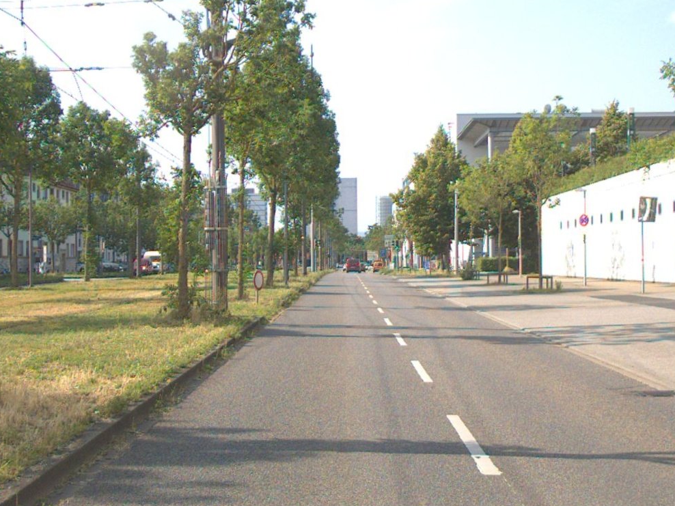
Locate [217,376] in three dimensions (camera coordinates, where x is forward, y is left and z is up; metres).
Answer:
(13.89, 1.51, -1.48)

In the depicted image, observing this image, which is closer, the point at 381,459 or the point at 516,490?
the point at 516,490

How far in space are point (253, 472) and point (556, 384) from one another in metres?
6.52

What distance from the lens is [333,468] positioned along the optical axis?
313 inches

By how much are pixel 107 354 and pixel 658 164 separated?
4242cm

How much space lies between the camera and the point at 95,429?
8682mm

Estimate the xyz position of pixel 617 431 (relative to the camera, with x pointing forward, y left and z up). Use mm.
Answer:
(9809, -2499, -1518)

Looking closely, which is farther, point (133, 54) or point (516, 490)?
point (133, 54)

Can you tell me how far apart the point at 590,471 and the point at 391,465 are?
144 centimetres

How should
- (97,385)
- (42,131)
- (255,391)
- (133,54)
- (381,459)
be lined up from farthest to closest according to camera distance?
(42,131) → (133,54) → (255,391) → (97,385) → (381,459)

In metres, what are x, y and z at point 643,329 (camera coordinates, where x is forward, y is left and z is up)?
(22.07, -6.13, -1.46)

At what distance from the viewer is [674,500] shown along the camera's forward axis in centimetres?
709

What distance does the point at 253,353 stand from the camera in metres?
17.0

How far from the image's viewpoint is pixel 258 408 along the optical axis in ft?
36.2

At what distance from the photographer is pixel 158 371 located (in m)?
12.3

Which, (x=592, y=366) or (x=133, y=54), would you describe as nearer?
(x=592, y=366)

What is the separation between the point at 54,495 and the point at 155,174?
67.6 meters

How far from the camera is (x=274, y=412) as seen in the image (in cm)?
1079

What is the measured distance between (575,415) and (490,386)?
2.41 m

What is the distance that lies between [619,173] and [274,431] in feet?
174

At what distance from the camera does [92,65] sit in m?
25.5

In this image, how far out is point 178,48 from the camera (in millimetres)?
21214

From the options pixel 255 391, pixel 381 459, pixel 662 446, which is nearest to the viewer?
pixel 381 459
